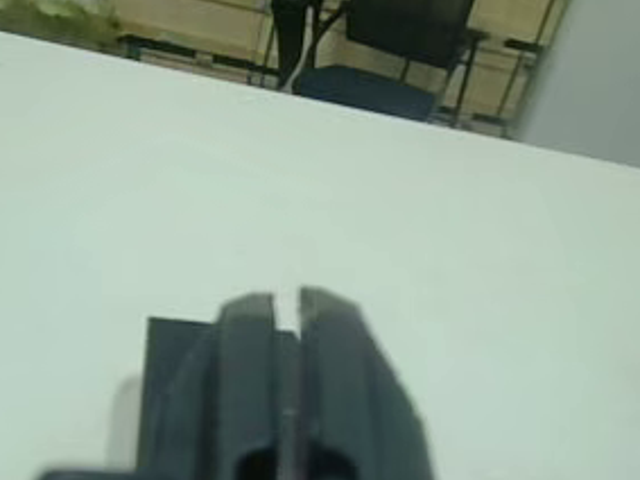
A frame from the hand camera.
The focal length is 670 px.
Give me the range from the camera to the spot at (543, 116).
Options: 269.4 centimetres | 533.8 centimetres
269.4 centimetres
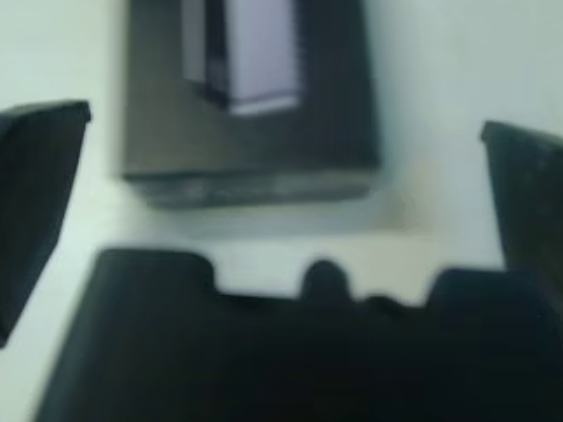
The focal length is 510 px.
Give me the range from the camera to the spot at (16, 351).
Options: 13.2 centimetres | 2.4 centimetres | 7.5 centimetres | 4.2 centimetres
13.2 centimetres
